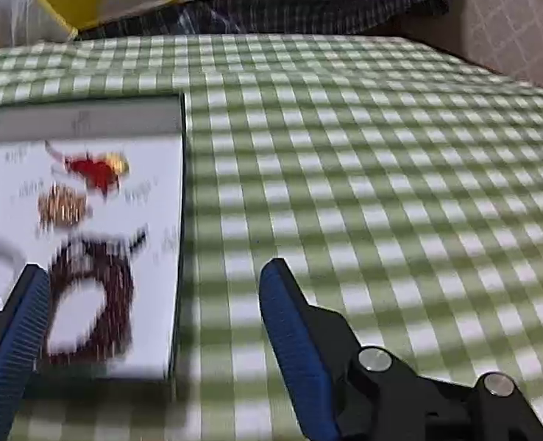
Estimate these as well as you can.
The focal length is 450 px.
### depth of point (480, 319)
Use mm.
223mm

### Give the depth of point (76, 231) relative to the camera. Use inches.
9.6in

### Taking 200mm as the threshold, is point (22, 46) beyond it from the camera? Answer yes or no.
yes

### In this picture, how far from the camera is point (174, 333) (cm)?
16.9cm

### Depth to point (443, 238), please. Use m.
0.265m

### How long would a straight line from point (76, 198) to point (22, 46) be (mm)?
388mm

